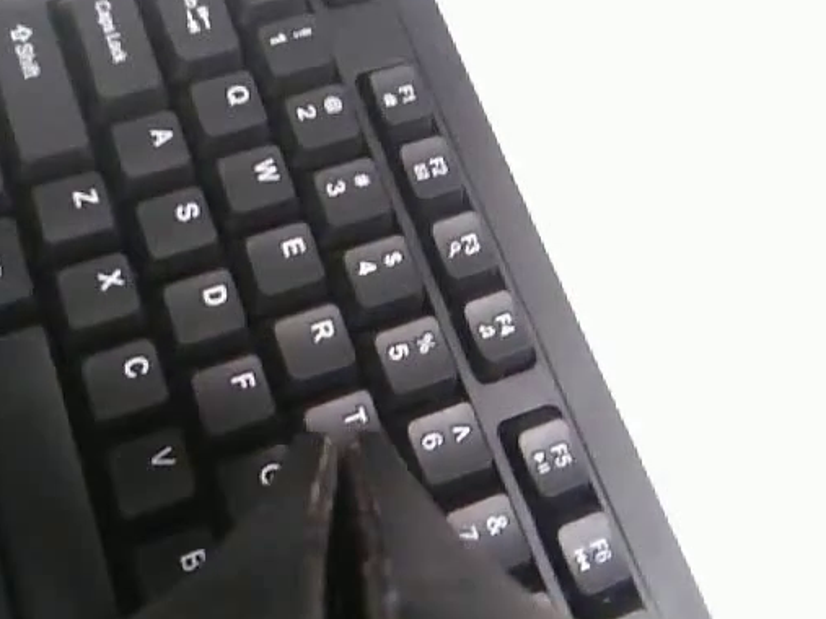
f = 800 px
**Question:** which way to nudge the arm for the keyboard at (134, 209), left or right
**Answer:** Left

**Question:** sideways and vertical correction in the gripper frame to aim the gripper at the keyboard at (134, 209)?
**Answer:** 1.7 inches left; 1.3 inches up

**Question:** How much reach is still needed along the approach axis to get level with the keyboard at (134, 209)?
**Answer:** 2.6 inches

